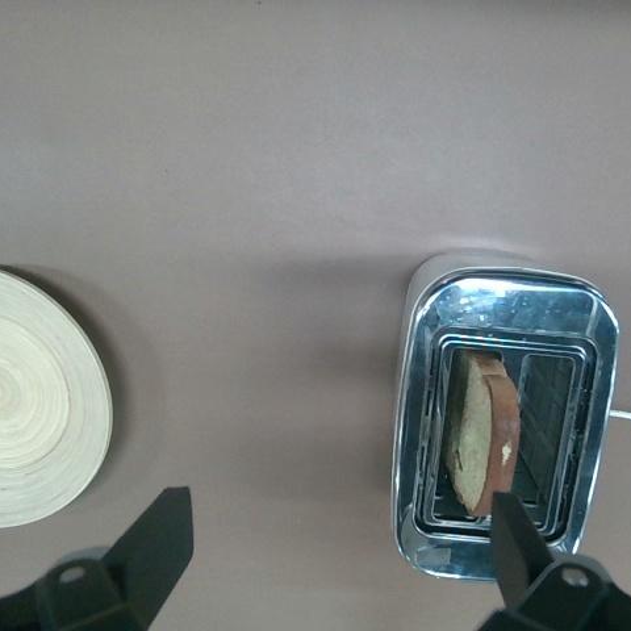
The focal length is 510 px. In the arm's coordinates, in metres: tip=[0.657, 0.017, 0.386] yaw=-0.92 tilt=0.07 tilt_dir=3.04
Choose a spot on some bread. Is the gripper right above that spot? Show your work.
Bread: pixel (480, 443)
Spot straight below the gripper: (384, 312)
Offset right in the image ≈ 0.070 m
Offset up in the image ≈ -0.055 m
Image right, in the arm's axes = (cos(yaw), sin(yaw)) = (cos(-0.92), sin(-0.92)) = (0.606, -0.796)
Image up, in the arm's axes = (-sin(yaw), cos(yaw)) = (0.796, 0.606)
Move = offset right · image right + offset up · image up = 0.070 · (0.606, -0.796) + (-0.055) · (0.796, 0.606) = (-0.001, -0.089) m
Target = tip + move = (0.657, 0.017) + (-0.001, -0.089) = (0.656, -0.072) m
Distance to move = √((-0.001)² + (-0.089)²) = 0.089 m
Lined up (within 0.02 m)? 0.089 ≥ 0.02, so no
